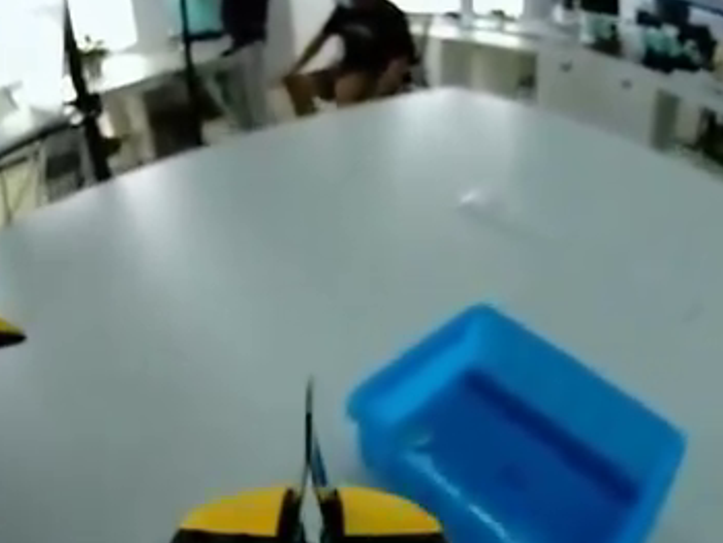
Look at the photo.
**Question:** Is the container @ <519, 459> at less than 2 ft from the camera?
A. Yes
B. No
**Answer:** A.

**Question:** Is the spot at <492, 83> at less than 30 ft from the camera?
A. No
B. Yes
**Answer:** B.

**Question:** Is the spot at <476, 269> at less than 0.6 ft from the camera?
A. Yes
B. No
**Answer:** B.

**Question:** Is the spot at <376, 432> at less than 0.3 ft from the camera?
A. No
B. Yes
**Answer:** A.

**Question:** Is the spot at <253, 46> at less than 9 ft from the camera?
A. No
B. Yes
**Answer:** B.

